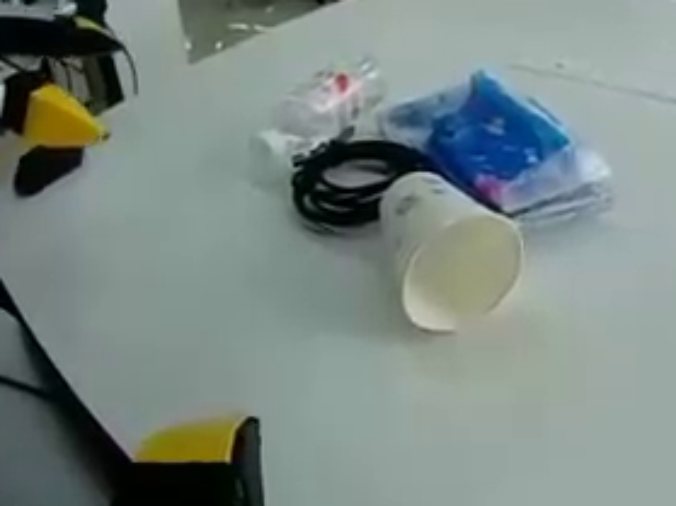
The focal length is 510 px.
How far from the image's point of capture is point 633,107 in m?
0.45

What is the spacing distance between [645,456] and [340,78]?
1.310ft

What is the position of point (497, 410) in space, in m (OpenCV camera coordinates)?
(0.076, 0.080, 0.240)

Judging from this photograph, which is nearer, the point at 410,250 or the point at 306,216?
the point at 410,250

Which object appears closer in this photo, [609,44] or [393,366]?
[393,366]

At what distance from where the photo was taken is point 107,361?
12.35 inches

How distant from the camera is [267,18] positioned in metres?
3.81

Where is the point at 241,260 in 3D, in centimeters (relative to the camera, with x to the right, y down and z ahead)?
(-7.1, 0.6, 36.9)

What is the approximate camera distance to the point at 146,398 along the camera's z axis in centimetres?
28.7

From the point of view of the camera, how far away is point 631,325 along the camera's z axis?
25.7 cm

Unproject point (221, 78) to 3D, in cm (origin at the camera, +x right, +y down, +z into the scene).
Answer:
(-17.1, -22.7, 66.5)

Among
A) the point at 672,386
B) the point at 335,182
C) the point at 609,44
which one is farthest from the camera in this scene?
the point at 609,44

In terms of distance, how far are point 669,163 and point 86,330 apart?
48.9 cm

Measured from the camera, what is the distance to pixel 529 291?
0.29 metres

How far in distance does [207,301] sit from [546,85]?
42.3cm

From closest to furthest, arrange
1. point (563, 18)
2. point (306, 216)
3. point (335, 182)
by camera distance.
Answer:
point (306, 216) < point (335, 182) < point (563, 18)

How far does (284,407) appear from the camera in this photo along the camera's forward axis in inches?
10.55

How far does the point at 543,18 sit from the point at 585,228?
0.55 metres

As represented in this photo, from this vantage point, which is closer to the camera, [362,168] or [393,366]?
[393,366]

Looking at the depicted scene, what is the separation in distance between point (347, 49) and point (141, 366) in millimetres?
534

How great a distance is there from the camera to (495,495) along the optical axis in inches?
8.15

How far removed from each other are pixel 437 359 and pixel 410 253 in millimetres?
61

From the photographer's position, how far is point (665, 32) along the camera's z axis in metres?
0.63
